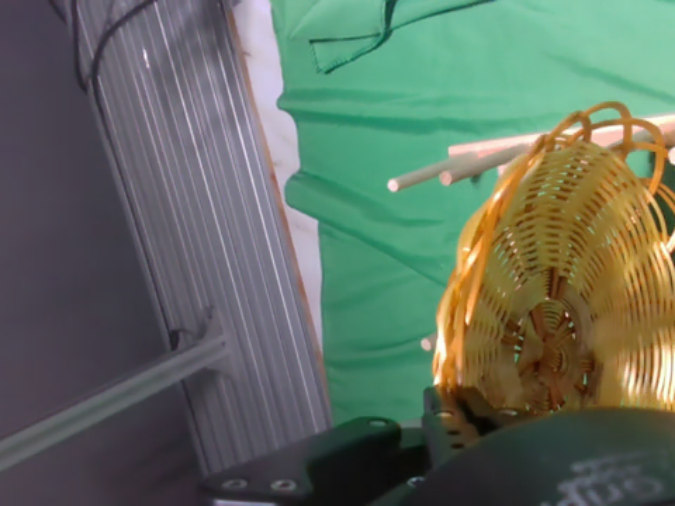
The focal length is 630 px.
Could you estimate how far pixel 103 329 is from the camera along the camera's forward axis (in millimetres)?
1080

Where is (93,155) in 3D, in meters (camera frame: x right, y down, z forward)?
(-0.399, -0.160, 1.051)

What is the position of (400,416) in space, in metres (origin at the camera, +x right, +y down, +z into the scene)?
(0.062, 0.163, 0.632)

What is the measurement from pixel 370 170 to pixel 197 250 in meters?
0.34

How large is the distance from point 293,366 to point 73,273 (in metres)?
0.49

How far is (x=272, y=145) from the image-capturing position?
0.65 m

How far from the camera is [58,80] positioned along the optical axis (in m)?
1.01

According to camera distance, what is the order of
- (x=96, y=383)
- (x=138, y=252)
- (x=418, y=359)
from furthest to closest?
(x=96, y=383) → (x=138, y=252) → (x=418, y=359)

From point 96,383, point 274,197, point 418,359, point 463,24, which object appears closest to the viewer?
point 463,24

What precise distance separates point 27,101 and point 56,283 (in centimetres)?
28.4

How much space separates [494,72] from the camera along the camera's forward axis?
455 mm

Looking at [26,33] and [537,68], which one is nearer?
[537,68]

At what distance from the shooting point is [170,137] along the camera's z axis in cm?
78.2

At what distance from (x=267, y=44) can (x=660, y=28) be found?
358mm

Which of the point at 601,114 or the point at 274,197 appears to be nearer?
the point at 601,114

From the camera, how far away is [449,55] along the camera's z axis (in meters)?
0.48

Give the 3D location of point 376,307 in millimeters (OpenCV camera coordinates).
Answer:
(37, 52, 610)

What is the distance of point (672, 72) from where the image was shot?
1.227 feet

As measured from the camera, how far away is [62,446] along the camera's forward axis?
1.07 meters

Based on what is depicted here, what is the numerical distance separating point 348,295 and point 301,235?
0.08 meters

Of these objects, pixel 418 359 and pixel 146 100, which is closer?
pixel 418 359

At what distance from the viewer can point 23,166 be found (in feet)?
3.25

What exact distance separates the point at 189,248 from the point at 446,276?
0.41 m
